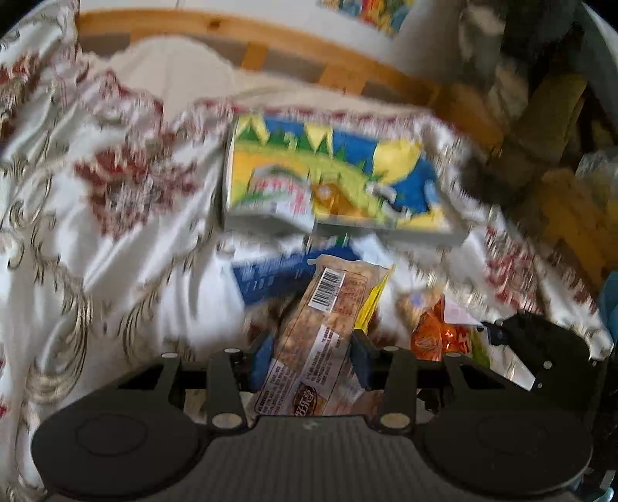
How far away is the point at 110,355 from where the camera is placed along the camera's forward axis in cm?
15.8

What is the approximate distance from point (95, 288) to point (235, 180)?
227 millimetres

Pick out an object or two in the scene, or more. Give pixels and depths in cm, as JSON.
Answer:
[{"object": "blue packet", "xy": [270, 274], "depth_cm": 25.2}, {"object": "grey tray", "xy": [348, 228], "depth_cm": 31.7}, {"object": "flowered bedcover", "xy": [116, 232], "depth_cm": 22.4}]

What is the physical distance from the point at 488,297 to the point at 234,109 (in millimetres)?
508

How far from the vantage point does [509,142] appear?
0.390 m

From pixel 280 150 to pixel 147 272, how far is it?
295mm

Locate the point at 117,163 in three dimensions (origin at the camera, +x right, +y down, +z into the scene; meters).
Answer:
(-0.215, -0.116, 0.247)

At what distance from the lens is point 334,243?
293 millimetres

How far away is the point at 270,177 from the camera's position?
1.096 ft

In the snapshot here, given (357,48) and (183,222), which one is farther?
(357,48)

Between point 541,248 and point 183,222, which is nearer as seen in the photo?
point 183,222

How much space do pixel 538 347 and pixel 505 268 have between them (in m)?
0.297

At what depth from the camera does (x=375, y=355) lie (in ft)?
0.355

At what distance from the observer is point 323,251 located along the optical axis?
0.280 meters

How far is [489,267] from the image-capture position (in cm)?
41.7

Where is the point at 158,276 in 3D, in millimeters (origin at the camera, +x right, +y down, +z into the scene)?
(-130, 6, 219)

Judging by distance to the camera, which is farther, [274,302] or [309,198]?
[309,198]

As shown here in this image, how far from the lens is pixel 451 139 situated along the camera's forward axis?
506 mm
